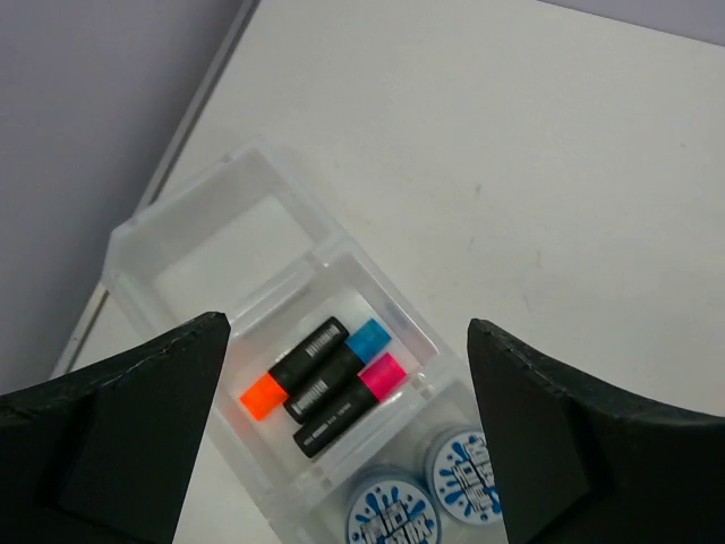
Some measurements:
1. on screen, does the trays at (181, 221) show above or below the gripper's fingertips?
above
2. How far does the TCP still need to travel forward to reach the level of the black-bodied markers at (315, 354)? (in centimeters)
10.4 centimeters
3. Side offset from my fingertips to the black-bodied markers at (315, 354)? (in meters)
0.034 meters to the left
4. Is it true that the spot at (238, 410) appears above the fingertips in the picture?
no
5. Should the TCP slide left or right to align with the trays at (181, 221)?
left
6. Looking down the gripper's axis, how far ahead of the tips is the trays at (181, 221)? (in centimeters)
18.8 centimeters
